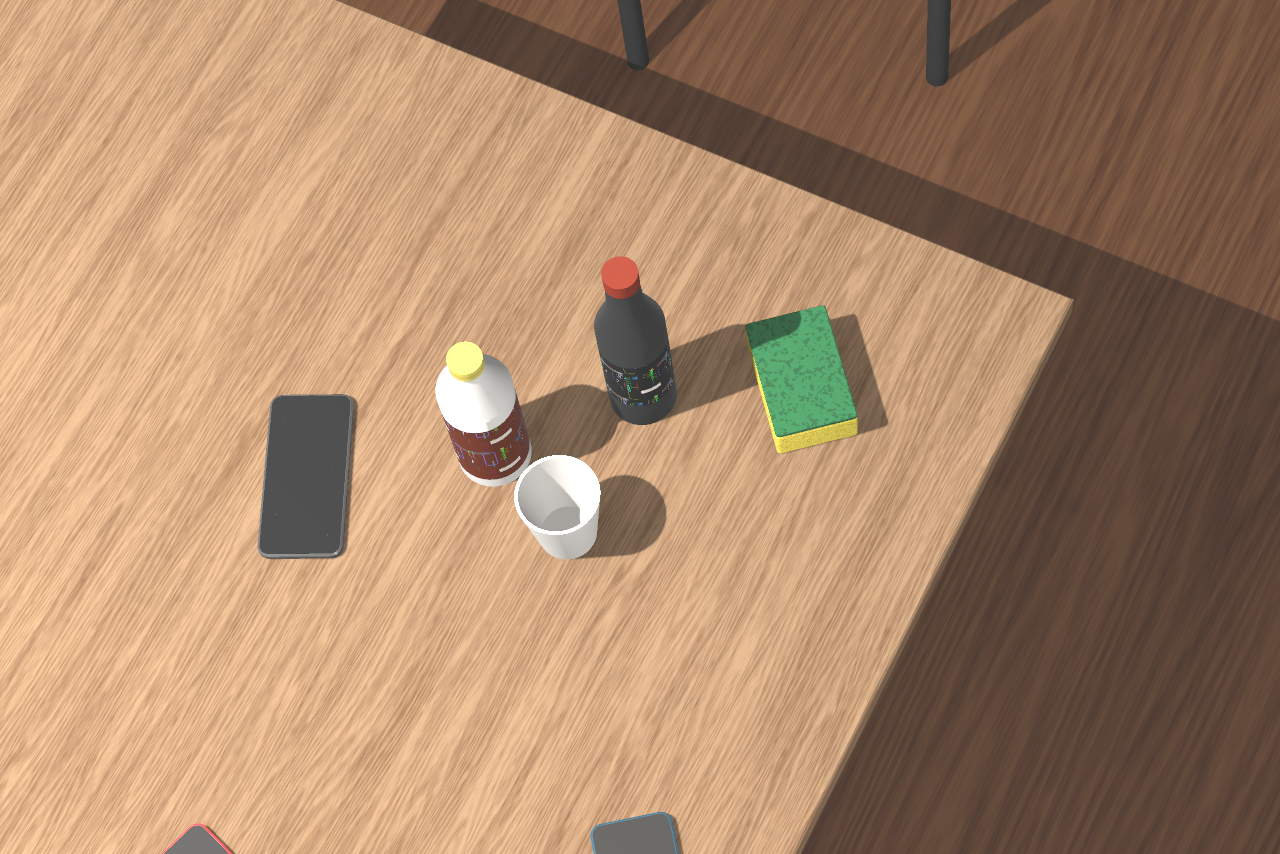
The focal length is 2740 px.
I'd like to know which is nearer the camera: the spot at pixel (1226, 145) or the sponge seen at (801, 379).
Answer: the sponge seen at (801, 379)
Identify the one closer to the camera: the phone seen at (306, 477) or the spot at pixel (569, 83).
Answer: the phone seen at (306, 477)
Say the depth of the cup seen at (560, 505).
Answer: roughly 2.36 m
